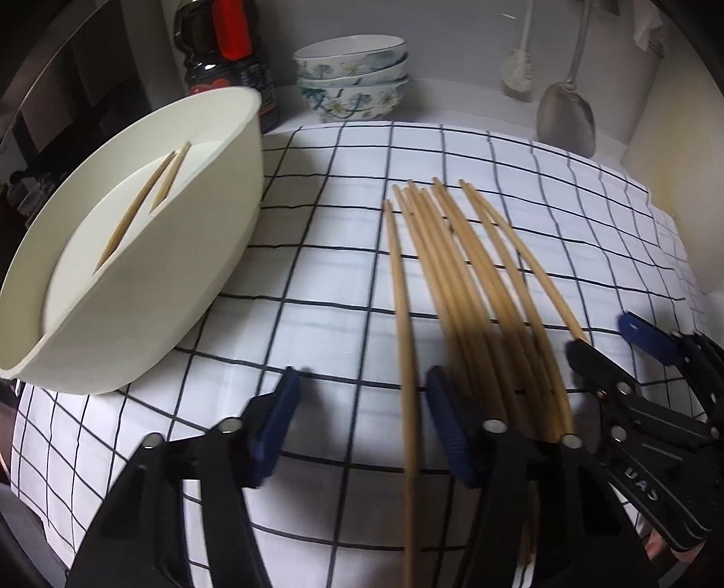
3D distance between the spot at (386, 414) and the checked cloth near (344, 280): 7.6 cm
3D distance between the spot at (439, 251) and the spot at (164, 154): 30.4 cm
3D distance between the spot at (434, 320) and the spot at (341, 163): 15.3 cm
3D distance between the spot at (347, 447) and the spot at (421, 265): 10.5 cm
